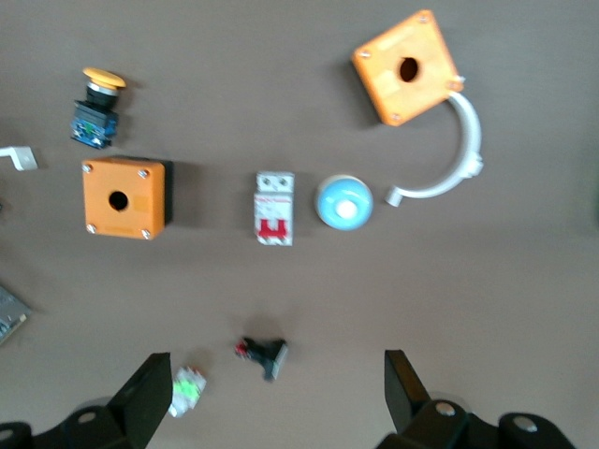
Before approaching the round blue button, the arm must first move 0.059 m right and 0.062 m up.
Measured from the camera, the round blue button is 0.393 m away.
